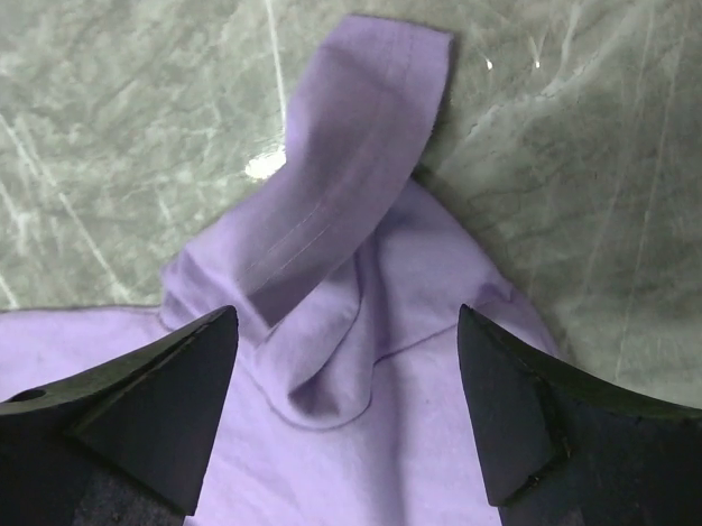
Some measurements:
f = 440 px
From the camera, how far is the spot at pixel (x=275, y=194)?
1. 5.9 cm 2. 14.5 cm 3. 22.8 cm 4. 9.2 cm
2. 14.5 cm

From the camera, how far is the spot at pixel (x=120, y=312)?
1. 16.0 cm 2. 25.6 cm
2. 25.6 cm

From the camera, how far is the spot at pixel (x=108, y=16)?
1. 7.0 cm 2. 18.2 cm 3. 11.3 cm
2. 18.2 cm

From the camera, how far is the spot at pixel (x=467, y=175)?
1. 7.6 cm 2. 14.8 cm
2. 14.8 cm

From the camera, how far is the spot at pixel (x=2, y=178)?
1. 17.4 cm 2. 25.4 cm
2. 25.4 cm

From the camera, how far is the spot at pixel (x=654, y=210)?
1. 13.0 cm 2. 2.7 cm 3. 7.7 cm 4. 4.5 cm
1. 13.0 cm

